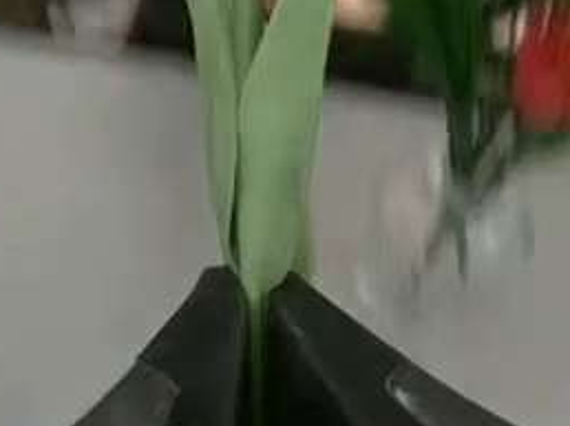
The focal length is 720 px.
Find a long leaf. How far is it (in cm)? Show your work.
Location: (281, 98)
Endpoints: (241, 100), (319, 110)
Apparent size = √((319 - 241)² + (110 - 100)²) = 79 px
Actual size ≈ 1.2 cm
Distance = focal length · actual size / apparent size = 720 · 1.2 / 79 = 10.9 cm
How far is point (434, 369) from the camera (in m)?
0.346
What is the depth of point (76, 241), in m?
0.383
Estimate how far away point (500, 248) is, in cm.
30.8
